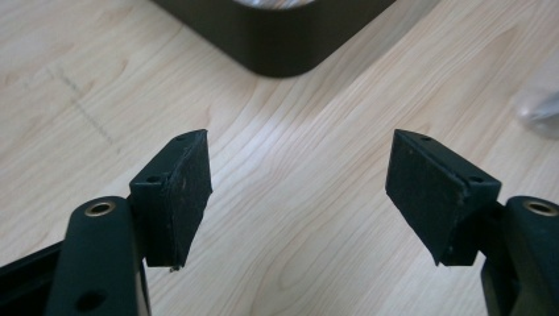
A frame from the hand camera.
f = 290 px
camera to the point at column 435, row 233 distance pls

Depth: 0.079 m.

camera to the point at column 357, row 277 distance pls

Depth: 0.164 m.

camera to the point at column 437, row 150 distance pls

Depth: 0.085 m.

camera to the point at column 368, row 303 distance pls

Depth: 0.158 m.

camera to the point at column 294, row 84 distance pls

Depth: 0.231 m.

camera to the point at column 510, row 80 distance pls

Depth: 0.226 m.

